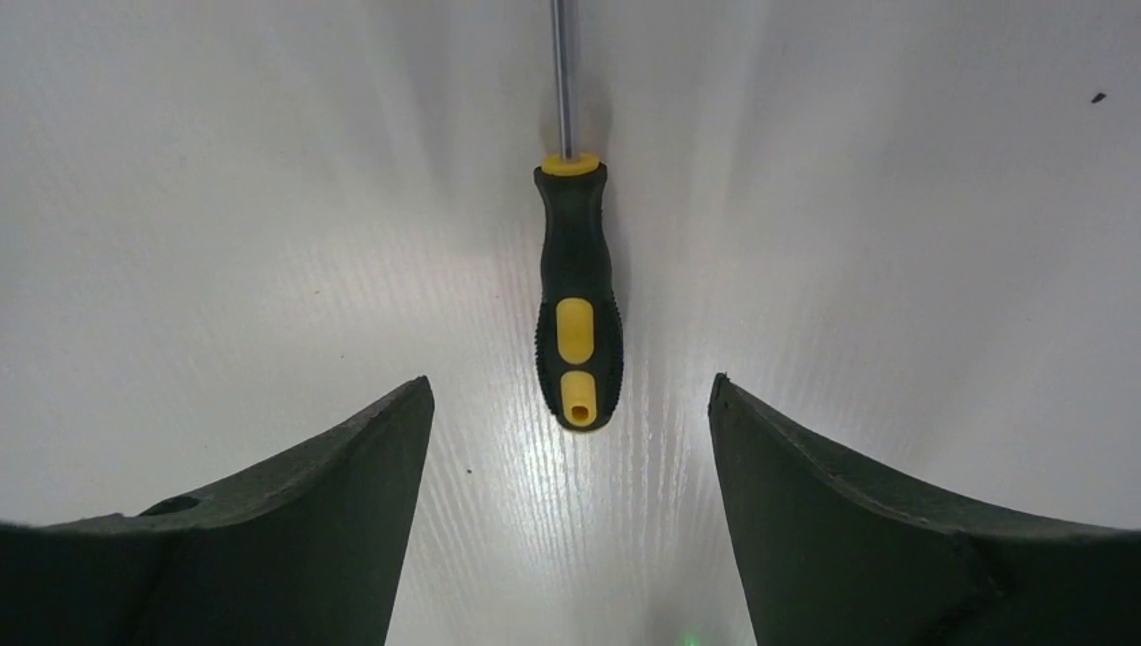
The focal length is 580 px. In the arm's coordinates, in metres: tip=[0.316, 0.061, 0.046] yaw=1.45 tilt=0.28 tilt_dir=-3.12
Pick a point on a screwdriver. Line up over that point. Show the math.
Screwdriver: at (580, 323)
Where the gripper would land: (571, 359)
Error right in the image: about 0.002 m
Error up in the image: about 0.009 m
Image right, in the arm's axes = (cos(yaw), sin(yaw)) = (cos(1.45), sin(1.45)) = (0.121, 0.993)
Image up, in the arm's axes = (-sin(yaw), cos(yaw)) = (-0.993, 0.121)
Move = error right * image right + error up * image up = 0.002 * (0.121, 0.993) + 0.009 * (-0.993, 0.121) = (-0.009, 0.003) m
New position = tip + move = (0.316, 0.061) + (-0.009, 0.003) = (0.307, 0.064) m
Length of the move = sqrt((-0.009)^2 + 0.003^2) = 0.009 m
Lined up before the move (within 0.02 m)? 0.009 < 0.02, so yes
